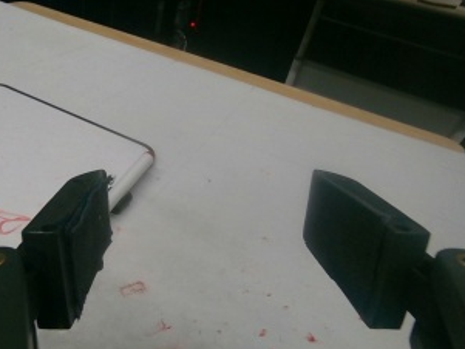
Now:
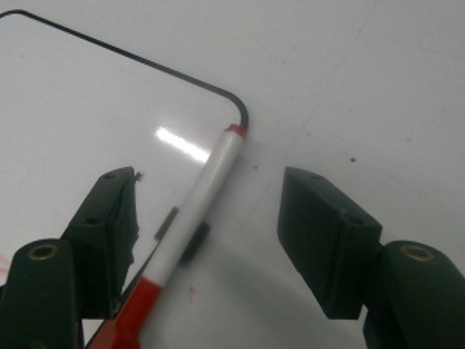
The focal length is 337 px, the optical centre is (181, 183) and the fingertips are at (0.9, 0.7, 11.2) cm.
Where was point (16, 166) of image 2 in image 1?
out of view
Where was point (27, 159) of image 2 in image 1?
[7, 157]
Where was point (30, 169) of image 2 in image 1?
[9, 162]
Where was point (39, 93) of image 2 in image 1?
[17, 127]
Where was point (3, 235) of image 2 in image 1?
out of view
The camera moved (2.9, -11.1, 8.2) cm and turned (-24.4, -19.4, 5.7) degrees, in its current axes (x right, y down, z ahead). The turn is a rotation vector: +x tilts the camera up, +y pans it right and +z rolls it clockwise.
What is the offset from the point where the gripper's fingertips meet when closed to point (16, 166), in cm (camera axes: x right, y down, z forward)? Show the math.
Same point in image 1: out of view, so can't triangulate
Depth ≈ 17.7 cm
Right of the camera = (x - centre x) · depth / focal length = (16 - 181) · 17.7 / 337 = -8.7 cm
Down from the camera = (y - centre y) · depth / focal length = (166 - 183) · 17.7 / 337 = -0.9 cm
Offset = (right, down, depth) - fingertips = (-8.7, -0.9, 17.7) - (0.9, 0.7, 11.2) = (-9.6, -1.6, 6.5) cm
If I closed now, would that point be between the fingertips? no
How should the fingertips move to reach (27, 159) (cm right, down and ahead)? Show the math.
Same point in image 1: (7, 157)
Lens distortion: small
Without the rotation = (7, 157) rotated by (24.4, 19.4, -5.7) degrees = (115, 22)
Parallax in y = 22 - 159 = -137 px
Pixels from centre = 22 - 183 = -161 px
Depth = (focal length · move down - pixels from centre · move ahead) / parallax = (337 · (-11.1) - (-161) · 8.2) / (-137) = (-3740.7 - (-1320.2)) / (-137) = -2420.5 / (-137) = 17.7 cm
Right of the camera = (x - centre x) · depth / focal length = (27 - 181) · 17.7 / 337 = -8.1 cm
Down from the camera = (y - centre y) · depth / focal length = (159 - 183) · 17.7 / 337 = -1.3 cm
Offset = (right, down, depth) - fingertips = (-8.1, -1.3, 17.7) - (0.9, 0.7, 11.2) = (-9.0, -2.0, 6.5) cm
If I closed now, would that point be between the fingertips? no
